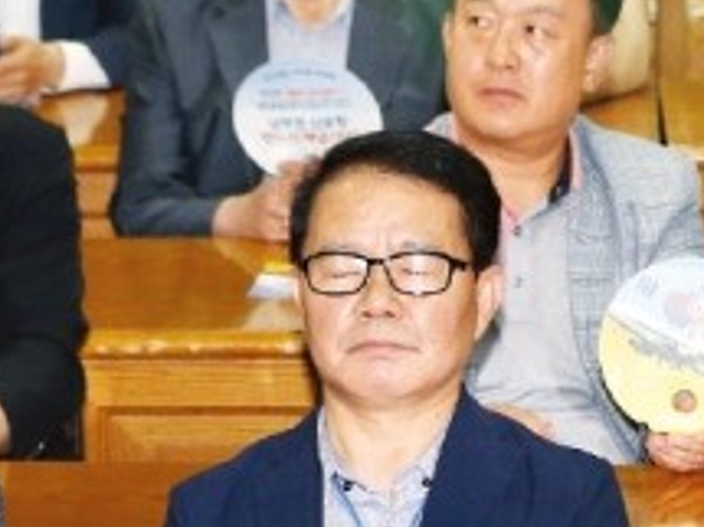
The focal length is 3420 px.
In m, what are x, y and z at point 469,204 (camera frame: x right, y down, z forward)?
(0.11, -0.06, 3.30)

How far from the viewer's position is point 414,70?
531cm

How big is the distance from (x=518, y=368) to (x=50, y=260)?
596 millimetres

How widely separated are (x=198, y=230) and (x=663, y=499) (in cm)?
139

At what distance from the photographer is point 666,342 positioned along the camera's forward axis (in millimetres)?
3801

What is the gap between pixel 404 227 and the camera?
10.7 feet

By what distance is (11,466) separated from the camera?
3852mm

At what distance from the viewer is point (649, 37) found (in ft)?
19.4

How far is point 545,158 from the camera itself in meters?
4.24

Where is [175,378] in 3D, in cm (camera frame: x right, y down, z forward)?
(-22, 15, 436)

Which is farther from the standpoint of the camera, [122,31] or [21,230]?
[122,31]

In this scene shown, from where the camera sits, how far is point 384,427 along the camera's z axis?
3245mm

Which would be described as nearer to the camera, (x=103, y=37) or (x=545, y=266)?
(x=545, y=266)

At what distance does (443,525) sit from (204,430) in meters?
1.26

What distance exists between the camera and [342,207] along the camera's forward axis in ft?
10.8

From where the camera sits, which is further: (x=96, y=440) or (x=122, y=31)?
(x=122, y=31)

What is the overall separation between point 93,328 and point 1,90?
1.25 m

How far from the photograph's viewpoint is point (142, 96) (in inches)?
204

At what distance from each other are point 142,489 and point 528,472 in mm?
706

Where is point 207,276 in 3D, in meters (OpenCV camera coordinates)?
(-0.19, 0.02, 4.65)

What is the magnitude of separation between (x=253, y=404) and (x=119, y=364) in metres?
0.18
